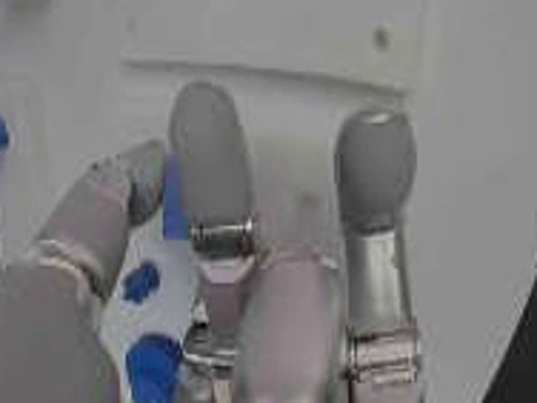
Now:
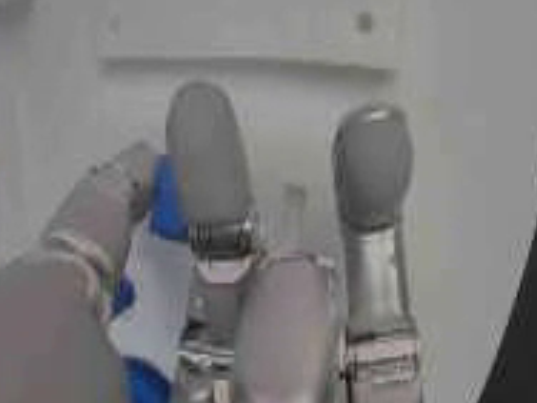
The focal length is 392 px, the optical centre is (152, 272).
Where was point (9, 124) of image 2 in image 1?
[36, 115]
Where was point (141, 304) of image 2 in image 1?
[165, 288]
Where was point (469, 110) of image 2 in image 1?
[487, 128]
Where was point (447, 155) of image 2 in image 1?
[462, 172]
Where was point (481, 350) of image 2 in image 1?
[489, 358]
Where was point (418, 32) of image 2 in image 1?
[437, 47]
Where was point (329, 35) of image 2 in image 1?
[346, 50]
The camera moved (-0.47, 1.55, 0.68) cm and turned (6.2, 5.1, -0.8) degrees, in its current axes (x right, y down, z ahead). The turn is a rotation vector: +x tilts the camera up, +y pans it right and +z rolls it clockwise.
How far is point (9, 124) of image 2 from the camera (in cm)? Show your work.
Same point in image 1: (36, 115)
Lens distortion: too large to triangulate
Estimated depth ≈ 19.6 cm
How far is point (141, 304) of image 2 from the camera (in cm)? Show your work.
Same point in image 1: (165, 288)
Lens distortion: too large to triangulate
Estimated depth ≈ 18.8 cm
